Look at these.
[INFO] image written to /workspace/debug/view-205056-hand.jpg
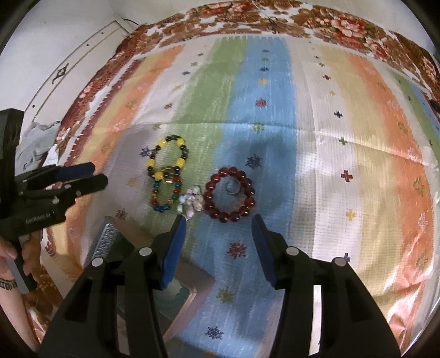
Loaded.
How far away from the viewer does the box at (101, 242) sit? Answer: 0.168 m.
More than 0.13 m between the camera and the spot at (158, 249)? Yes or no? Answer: No.
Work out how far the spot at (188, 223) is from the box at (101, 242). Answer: 0.123 m.
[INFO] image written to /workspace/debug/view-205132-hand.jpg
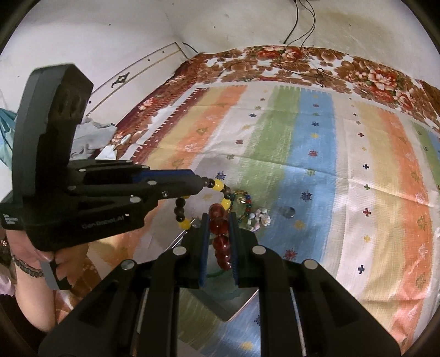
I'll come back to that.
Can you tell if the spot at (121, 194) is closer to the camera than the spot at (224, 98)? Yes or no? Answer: Yes.
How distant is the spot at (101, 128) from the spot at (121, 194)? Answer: 0.852 m.
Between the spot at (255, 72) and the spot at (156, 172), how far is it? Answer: 0.782 m.
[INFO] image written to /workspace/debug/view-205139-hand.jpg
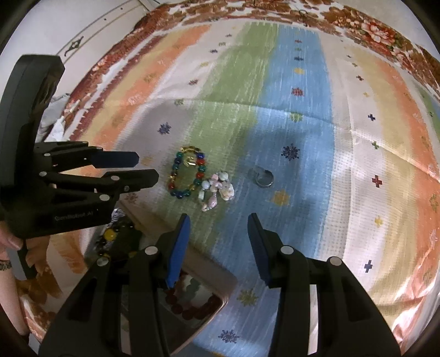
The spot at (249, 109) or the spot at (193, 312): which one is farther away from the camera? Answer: The spot at (249, 109).
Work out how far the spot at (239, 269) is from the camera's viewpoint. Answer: 0.162 m.
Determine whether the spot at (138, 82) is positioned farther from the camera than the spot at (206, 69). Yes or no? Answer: Yes.
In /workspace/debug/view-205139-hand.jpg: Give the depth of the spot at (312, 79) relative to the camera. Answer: 0.230 m.
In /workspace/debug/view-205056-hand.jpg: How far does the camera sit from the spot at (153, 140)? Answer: 0.289 m.
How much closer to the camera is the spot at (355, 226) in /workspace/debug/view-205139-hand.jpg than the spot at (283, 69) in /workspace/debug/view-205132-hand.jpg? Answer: 0.514 m.
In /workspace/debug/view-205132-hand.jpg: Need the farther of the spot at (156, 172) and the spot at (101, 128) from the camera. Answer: The spot at (101, 128).
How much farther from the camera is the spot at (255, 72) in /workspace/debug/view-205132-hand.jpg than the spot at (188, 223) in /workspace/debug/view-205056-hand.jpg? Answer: 0.479 m.
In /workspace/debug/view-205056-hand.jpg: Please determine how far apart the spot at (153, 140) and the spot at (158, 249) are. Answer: 0.251 m.
